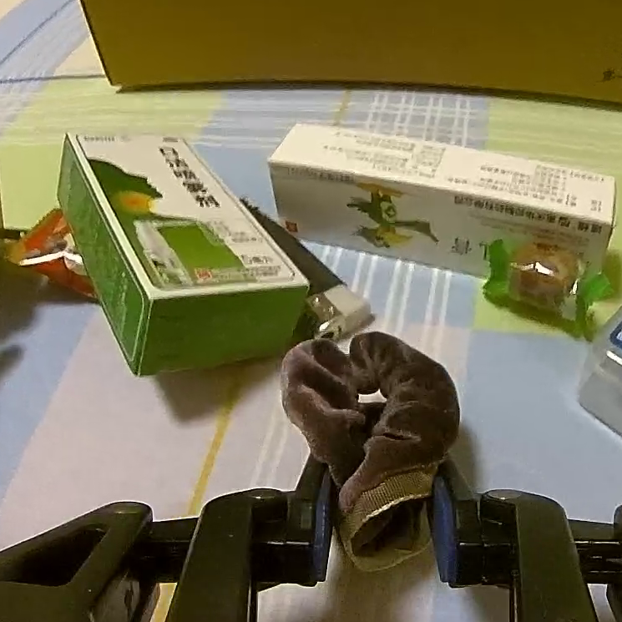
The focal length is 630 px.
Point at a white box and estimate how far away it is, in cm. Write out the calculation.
Location: (441, 204)
Opposite edges: (428, 264), (450, 145)
Size in pixels = √((450 − 428)² + (264 − 145)²) = 121 px
Actual size ≈ 4.4 cm
Depth = focal length × actual size / size in pixels = 630 × 4.4 / 121 = 22.9 cm
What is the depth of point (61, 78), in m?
0.36
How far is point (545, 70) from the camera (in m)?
0.29
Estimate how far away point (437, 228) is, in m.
0.22
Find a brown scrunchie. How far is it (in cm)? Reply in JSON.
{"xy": [374, 422], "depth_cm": 13.0}
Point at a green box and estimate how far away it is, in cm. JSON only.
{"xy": [174, 259], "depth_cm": 18.2}
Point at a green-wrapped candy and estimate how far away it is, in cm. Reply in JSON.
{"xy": [545, 275], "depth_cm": 19.8}
